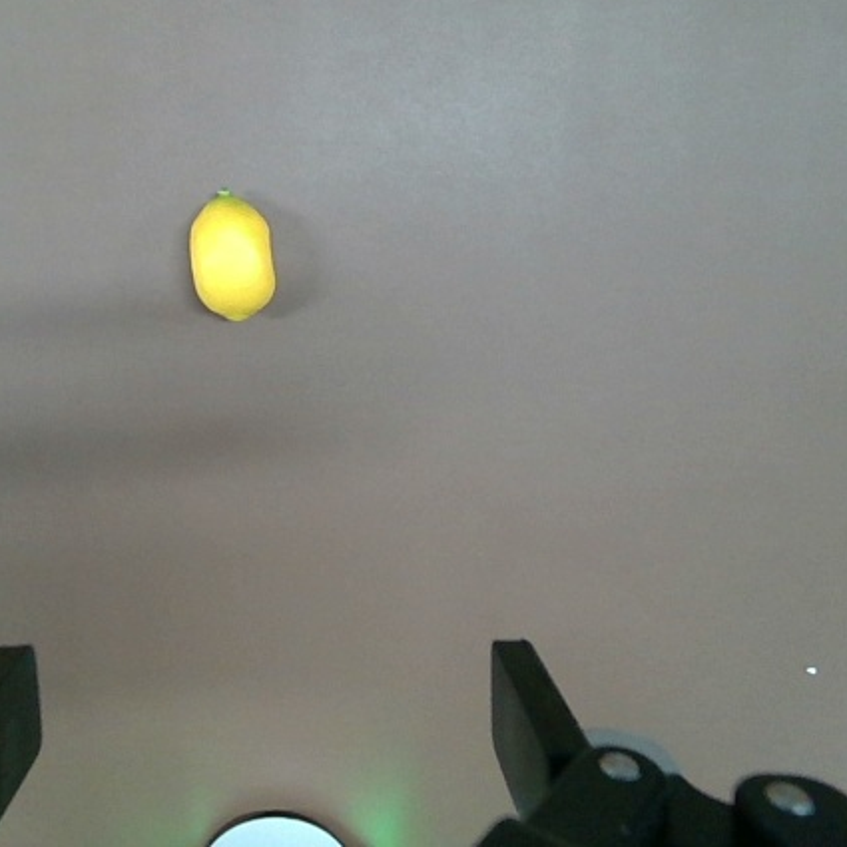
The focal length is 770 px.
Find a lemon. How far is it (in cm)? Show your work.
Pixel: (230, 248)
Opposite edges: (223, 190), (239, 320)
Size in pixels = √((239 - 223)² + (320 - 190)²) = 131 px
Actual size ≈ 9.3 cm
Depth = focal length · actual size / size in pixels = 770 · 9.3 / 131 = 54.7 cm
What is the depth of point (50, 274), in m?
0.586
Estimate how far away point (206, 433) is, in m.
0.614
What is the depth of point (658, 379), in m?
0.600
